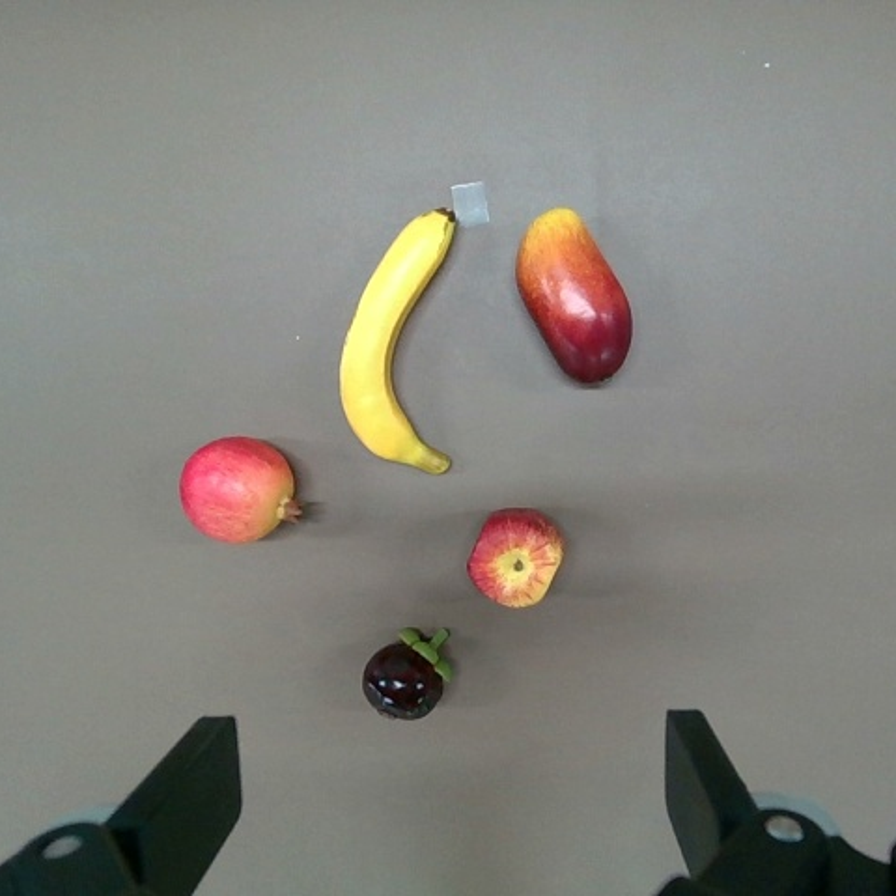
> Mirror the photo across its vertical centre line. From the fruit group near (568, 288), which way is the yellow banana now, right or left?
right
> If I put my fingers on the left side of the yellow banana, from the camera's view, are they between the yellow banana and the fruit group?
no
